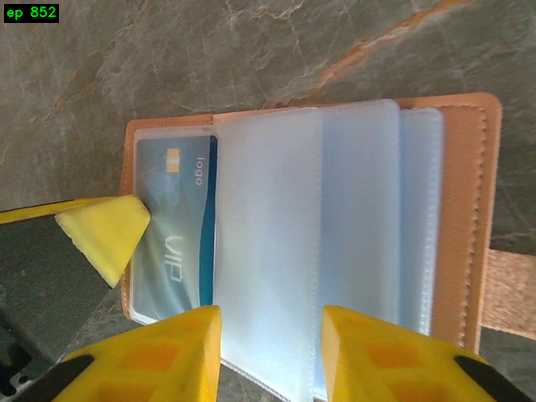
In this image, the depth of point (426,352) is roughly 66 millimetres.
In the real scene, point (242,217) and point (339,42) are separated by 69 millimetres, point to point.
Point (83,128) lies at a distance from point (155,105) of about 70 millimetres.
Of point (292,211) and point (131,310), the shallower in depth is point (292,211).
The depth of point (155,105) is 163 millimetres.
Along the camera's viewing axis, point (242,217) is 120 millimetres out.
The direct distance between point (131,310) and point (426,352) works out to 146 millimetres.
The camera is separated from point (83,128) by 201 millimetres.
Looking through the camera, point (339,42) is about 109 millimetres away.
